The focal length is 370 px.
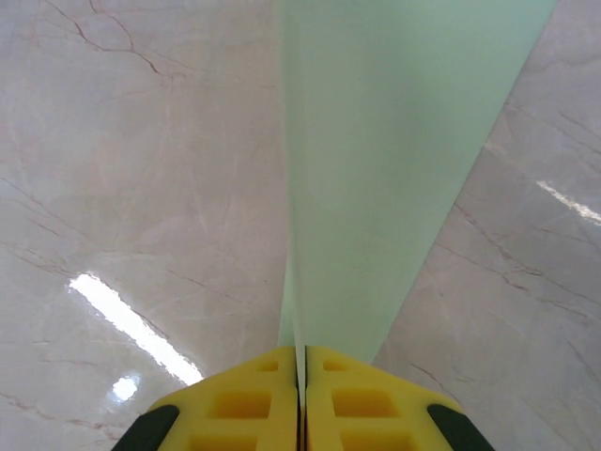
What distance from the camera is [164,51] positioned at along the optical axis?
117mm

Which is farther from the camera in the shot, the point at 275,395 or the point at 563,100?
the point at 563,100

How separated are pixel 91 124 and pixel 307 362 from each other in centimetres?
9.7

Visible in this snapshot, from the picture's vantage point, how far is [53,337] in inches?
4.22

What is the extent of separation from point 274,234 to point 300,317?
2.5 cm

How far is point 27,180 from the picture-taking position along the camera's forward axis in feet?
0.372

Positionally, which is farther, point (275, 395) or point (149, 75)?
point (149, 75)

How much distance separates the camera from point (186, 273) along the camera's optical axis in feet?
0.353

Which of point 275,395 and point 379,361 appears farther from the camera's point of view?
point 379,361

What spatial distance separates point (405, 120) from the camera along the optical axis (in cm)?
11.0

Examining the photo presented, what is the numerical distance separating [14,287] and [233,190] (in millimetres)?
72

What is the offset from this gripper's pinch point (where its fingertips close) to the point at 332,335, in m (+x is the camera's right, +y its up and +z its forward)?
(0.009, 0.004, 0.011)

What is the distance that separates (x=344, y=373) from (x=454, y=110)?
3.25 inches

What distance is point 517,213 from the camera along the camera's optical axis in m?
0.105

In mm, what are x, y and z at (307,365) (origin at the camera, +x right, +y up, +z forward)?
(2, -29, 77)

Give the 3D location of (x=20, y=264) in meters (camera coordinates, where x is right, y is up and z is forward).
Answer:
(-0.083, -0.011, 0.110)

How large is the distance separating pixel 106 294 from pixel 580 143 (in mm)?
146

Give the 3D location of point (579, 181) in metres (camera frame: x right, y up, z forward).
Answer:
(0.082, 0.013, 0.105)

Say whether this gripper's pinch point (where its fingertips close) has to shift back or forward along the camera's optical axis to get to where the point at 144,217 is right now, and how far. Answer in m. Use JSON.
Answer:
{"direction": "forward", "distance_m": 0.017}

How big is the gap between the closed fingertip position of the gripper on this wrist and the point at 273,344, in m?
0.014

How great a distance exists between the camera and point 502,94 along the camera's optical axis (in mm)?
109

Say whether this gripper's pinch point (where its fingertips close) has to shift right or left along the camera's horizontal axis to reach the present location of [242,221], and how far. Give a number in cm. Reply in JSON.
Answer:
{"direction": "left", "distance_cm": 1.7}

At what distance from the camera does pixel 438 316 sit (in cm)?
10.3

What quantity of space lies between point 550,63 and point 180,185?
11.7 centimetres

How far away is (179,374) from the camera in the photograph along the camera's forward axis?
0.104 meters
